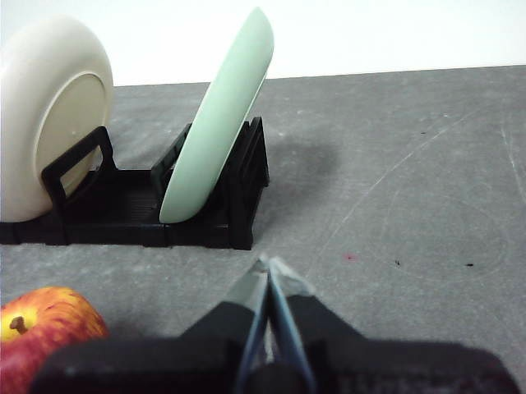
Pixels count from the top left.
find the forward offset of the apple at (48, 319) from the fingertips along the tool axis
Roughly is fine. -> 5cm
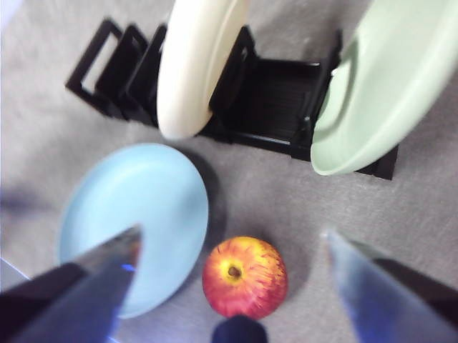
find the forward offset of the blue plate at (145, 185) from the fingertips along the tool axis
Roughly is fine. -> 27cm
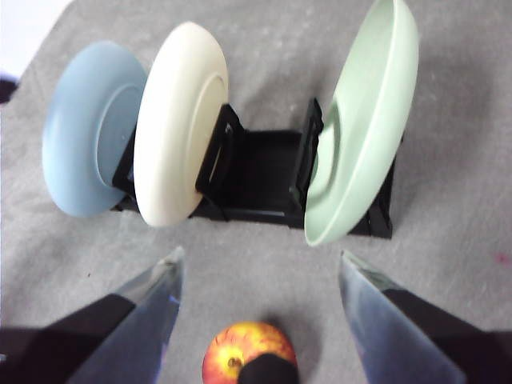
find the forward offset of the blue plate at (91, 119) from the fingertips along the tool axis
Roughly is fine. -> 26cm
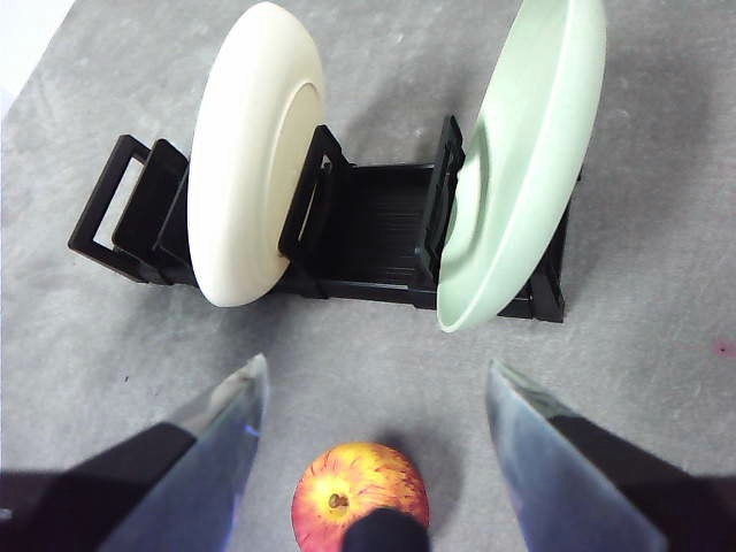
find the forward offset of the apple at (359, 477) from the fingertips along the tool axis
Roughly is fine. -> 11cm
